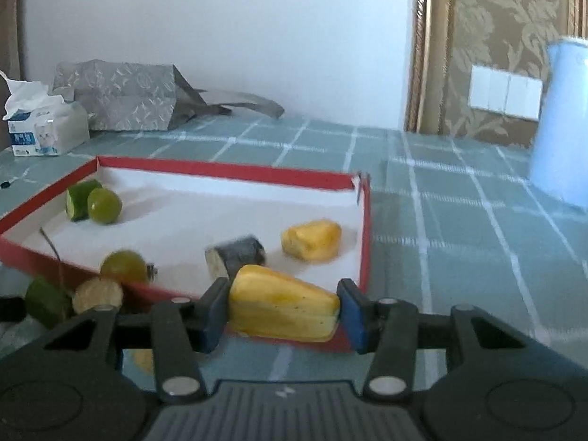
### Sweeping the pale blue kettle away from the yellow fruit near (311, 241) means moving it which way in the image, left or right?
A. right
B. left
A

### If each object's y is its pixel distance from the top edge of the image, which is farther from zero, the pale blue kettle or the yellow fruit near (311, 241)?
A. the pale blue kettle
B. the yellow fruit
B

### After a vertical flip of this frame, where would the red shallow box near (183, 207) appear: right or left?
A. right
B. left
B

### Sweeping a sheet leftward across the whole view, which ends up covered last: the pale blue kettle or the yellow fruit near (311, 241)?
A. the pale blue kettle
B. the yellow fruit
B

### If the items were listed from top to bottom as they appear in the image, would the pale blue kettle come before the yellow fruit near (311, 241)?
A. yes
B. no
A

